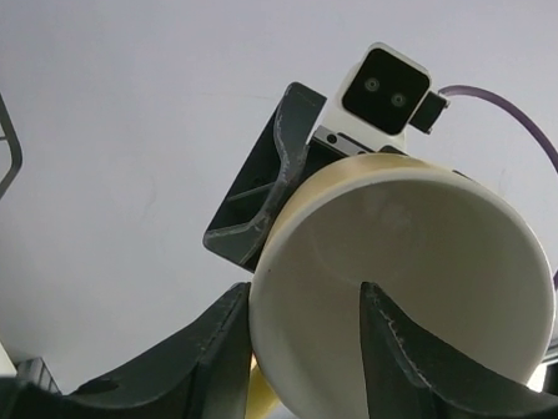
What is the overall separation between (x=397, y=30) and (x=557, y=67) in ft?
0.823

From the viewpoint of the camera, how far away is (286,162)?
199 mm

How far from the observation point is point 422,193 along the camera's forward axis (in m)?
0.177

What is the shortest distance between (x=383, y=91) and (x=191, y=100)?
339mm

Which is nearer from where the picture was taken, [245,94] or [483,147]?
[245,94]

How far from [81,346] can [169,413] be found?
0.712 meters

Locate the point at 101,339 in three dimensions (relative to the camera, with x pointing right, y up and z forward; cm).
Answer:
(-25.5, -18.8, 70.4)

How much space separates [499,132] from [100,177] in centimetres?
54.5

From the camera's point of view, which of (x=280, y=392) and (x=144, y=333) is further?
(x=144, y=333)

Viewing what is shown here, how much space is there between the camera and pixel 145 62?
21.88 inches

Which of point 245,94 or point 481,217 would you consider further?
point 245,94

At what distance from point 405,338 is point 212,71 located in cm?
52.4

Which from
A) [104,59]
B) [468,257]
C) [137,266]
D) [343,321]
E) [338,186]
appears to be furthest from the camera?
[137,266]

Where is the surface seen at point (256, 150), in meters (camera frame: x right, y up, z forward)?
(-0.011, 0.030, 0.255)

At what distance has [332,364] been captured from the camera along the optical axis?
16.0 centimetres

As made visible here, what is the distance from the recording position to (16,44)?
1.712ft

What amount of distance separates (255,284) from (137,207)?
20.80 inches

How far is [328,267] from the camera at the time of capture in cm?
19.8

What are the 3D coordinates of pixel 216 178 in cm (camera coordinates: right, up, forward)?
(-7.9, 3.9, 63.2)

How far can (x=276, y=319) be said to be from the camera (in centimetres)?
14.8

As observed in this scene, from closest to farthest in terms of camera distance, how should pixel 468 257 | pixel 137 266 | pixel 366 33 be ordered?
pixel 468 257 < pixel 366 33 < pixel 137 266

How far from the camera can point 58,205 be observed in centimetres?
60.4

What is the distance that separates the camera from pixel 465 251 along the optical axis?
0.526 feet
